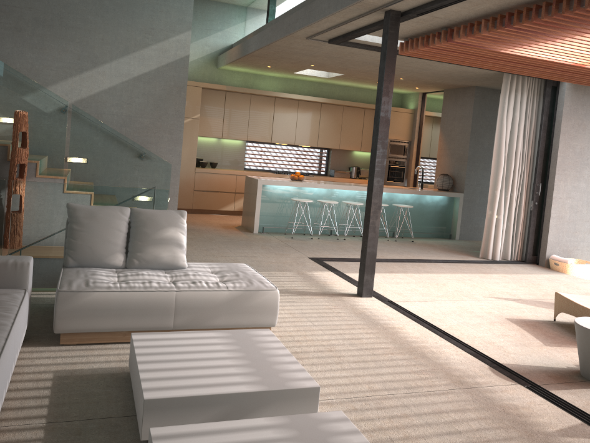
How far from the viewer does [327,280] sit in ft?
20.9

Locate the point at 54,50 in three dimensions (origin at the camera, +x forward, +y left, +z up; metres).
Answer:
(7.74, 3.45, 2.44)

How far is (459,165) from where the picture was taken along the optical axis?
10685 mm

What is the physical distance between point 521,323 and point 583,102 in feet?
15.5

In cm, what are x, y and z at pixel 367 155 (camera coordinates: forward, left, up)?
(1267, -167, 153)

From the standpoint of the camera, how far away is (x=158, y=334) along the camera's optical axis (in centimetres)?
350

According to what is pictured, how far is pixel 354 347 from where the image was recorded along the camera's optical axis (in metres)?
4.33

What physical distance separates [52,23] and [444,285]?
21.2 ft

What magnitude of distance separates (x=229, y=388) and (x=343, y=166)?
32.8ft

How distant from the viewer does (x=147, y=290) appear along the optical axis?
12.9 ft

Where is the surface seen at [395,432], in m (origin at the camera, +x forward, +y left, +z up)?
(3.09, -0.54, -1.14)

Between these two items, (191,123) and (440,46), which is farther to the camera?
(191,123)

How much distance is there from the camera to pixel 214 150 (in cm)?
1144

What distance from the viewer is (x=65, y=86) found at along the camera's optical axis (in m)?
7.87

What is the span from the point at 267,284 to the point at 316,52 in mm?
5002

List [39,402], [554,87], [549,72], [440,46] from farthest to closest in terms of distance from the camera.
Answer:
1. [554,87]
2. [549,72]
3. [440,46]
4. [39,402]

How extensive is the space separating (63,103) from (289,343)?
4403 mm

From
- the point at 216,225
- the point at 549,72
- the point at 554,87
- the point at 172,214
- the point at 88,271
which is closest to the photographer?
the point at 88,271

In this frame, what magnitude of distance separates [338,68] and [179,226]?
19.6 ft

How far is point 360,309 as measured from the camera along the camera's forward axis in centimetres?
536

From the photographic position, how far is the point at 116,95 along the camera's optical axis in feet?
26.7

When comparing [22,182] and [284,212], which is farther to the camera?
[284,212]
